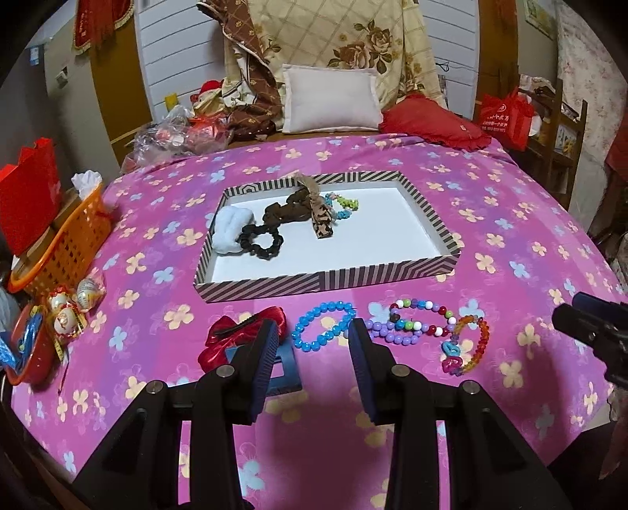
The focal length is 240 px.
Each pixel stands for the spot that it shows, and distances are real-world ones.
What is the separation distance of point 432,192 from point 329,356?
37.7cm

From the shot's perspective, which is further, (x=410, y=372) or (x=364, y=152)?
(x=364, y=152)

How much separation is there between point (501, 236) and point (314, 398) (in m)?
0.396

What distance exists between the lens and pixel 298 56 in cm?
75.9

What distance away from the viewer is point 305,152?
580 millimetres

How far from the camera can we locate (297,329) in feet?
0.807

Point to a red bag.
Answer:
[27, 196]

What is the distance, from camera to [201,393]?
0.063 m

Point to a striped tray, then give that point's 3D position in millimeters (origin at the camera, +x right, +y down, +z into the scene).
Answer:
[325,280], at (12, 19, 264)

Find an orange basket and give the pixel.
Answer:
(66, 242)

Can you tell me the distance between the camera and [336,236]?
13.64 inches

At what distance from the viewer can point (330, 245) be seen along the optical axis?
1.098ft

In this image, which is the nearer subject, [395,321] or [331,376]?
[331,376]

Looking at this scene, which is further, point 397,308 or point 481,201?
point 481,201

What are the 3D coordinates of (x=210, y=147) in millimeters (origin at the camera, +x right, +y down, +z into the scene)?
(-361, -404, 717)

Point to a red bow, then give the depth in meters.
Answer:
[236, 337], 0.219 meters

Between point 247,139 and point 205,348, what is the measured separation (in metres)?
0.831

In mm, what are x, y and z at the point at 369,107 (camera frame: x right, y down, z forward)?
(222, -627, 804)

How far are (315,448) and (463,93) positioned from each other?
156.2 centimetres

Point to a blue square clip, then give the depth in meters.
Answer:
(288, 371), 0.199 meters

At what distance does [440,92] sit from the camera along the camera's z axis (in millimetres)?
775

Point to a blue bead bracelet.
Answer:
[321, 329]

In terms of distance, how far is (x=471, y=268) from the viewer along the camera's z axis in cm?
29.0
